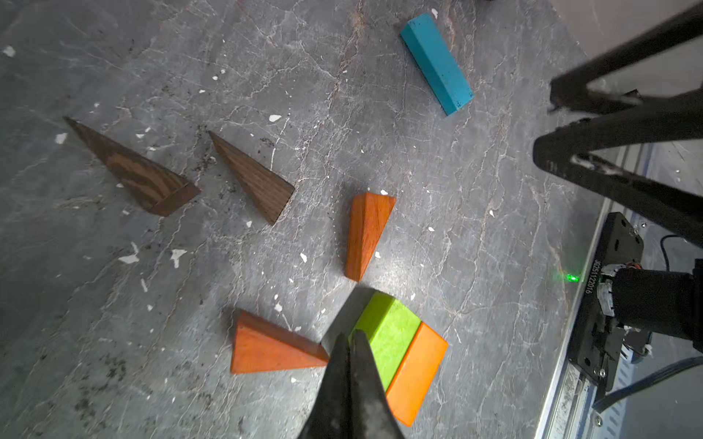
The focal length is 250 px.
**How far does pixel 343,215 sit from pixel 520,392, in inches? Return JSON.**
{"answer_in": 9.5}

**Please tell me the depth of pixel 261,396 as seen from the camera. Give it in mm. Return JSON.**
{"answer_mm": 162}

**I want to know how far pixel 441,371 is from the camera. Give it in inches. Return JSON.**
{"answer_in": 8.3}

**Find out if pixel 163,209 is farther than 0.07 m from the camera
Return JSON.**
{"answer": true}

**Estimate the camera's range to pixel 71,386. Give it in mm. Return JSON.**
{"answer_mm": 131}

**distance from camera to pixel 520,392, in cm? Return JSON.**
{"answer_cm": 24.0}

